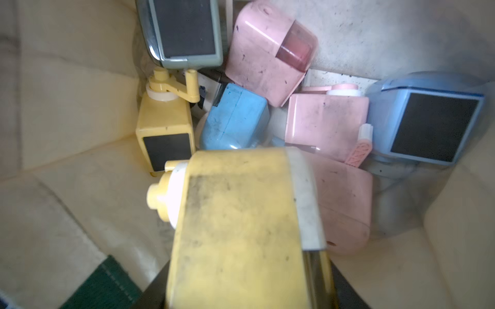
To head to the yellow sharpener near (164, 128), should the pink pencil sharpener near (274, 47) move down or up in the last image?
Down
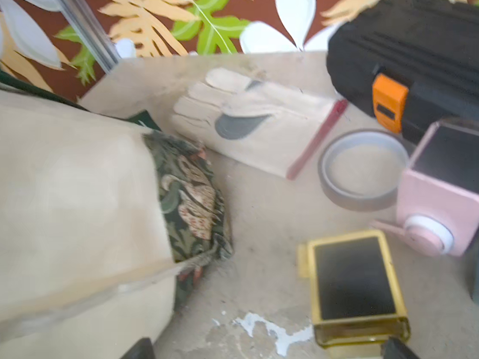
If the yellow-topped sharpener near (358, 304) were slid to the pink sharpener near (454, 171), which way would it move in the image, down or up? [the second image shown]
Up
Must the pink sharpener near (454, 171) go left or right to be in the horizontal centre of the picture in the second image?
Left
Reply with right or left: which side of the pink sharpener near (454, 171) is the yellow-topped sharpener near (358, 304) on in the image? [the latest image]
Left
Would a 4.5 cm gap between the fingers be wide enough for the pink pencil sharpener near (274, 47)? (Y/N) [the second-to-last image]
N
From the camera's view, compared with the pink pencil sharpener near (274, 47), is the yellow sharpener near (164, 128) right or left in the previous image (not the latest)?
Left
